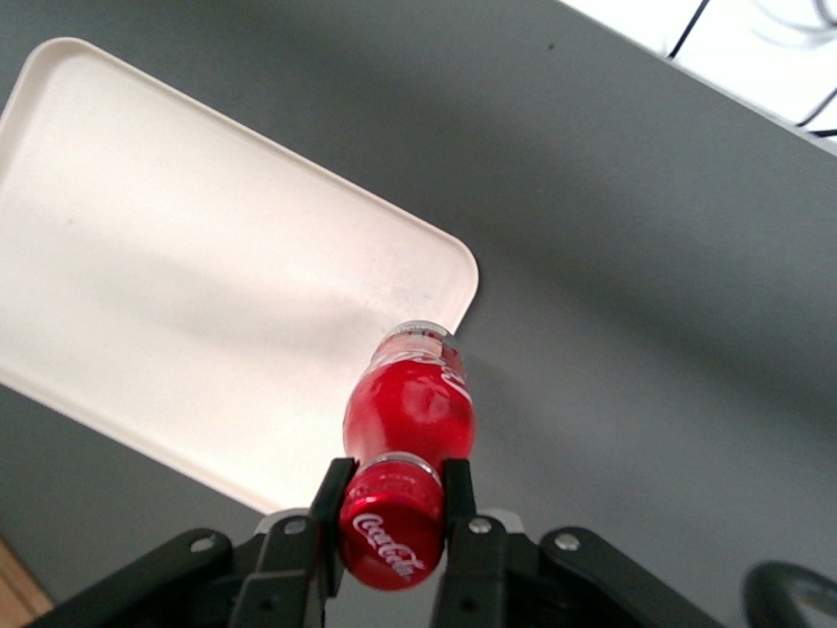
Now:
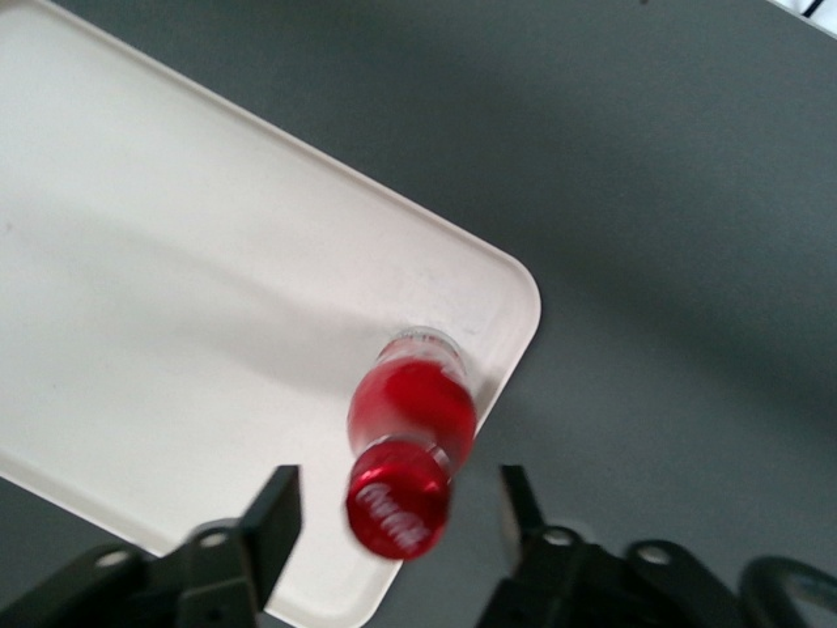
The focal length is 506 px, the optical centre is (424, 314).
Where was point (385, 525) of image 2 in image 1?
moved
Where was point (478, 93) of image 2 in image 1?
[428, 116]
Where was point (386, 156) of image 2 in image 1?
[360, 164]
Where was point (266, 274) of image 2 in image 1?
[269, 254]
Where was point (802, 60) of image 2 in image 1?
[668, 90]
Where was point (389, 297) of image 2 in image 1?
[364, 271]
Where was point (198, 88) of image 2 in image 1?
[216, 113]
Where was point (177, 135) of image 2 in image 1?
[200, 149]
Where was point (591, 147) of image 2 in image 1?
[515, 155]
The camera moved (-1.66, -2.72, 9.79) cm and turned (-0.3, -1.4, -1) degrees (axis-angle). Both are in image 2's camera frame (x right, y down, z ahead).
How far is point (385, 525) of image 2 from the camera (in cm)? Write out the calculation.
Match in image 1: it moved, so can't triangulate
Depth ≈ 12.7 cm
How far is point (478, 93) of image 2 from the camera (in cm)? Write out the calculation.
Match in image 1: (428, 116)
Lens distortion: small
With the camera's turn undone = (428, 116) rotated by (0.3, 1.4, 1) degrees = (444, 113)
Disparity in x = 444 - 478 = -34 px
Pixels from centre = 444 - 424 = 20 px
Depth = (focal length × move right - pixels from centre × move ahead) / disparity = (506 × (-1.66) - 20 × 9.79) / (-34) = (-839.96 - 195.8) / (-34) = -1035.76 / (-34) = 30.5 cm
